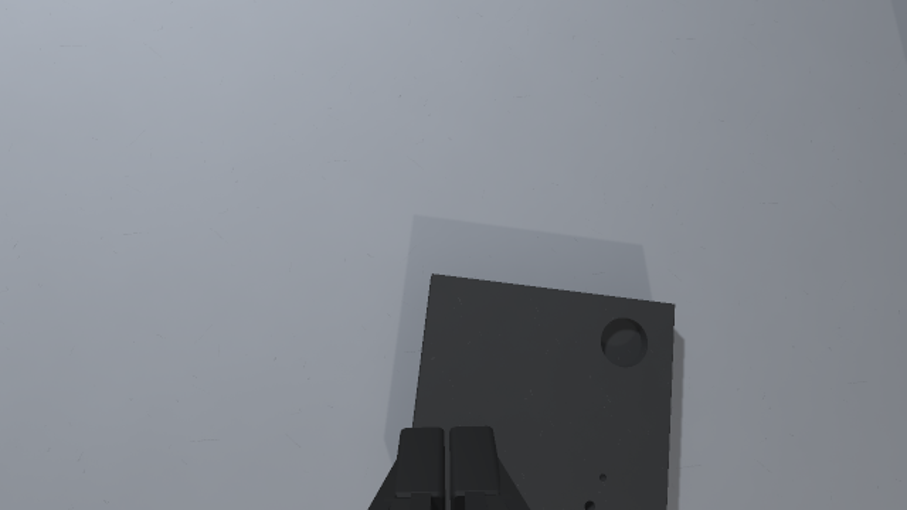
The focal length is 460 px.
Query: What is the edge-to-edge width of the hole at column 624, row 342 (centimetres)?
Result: 3 cm
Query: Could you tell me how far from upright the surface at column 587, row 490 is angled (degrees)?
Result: 90 deg
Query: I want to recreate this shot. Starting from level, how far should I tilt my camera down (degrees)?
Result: 80 deg
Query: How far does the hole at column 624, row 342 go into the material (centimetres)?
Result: 1 cm
